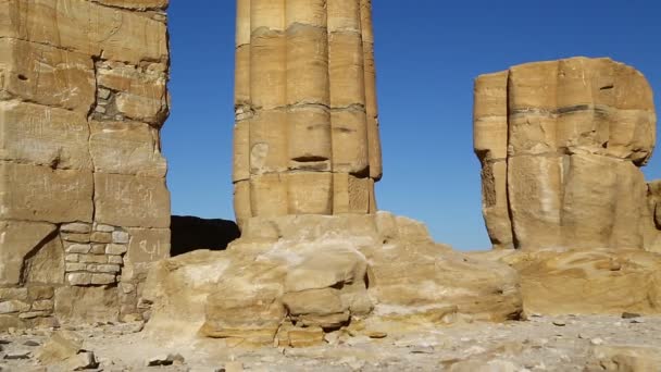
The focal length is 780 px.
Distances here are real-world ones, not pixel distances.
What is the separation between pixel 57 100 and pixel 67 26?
1075 millimetres

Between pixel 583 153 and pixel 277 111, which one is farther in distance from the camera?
pixel 583 153

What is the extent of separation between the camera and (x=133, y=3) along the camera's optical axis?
11.1m

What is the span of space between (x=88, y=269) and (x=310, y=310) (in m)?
4.14

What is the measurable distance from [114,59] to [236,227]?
249 inches

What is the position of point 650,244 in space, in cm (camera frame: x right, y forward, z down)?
(545, 1322, 99)

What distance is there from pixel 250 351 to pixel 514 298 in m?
2.98

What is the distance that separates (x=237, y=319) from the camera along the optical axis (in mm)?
7289

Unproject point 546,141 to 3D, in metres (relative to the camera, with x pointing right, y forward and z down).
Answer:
(3.33, 12.00, -0.68)

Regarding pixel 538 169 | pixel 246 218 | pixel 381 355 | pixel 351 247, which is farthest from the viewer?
pixel 538 169

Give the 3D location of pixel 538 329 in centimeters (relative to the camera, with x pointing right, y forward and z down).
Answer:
(211, 787, 145)

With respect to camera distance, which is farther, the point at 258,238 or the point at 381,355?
the point at 258,238

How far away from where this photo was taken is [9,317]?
9164 millimetres

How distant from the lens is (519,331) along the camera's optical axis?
755 centimetres

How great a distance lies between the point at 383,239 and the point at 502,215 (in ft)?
14.2

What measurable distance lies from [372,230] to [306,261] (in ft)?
4.66

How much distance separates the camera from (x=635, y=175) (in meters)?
12.1

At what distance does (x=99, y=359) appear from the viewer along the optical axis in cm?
693

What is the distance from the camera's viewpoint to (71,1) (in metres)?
10.4

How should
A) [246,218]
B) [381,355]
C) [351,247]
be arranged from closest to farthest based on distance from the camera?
1. [381,355]
2. [351,247]
3. [246,218]

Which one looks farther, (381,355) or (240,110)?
(240,110)

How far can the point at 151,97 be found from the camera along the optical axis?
11078 millimetres

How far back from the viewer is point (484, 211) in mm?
12922
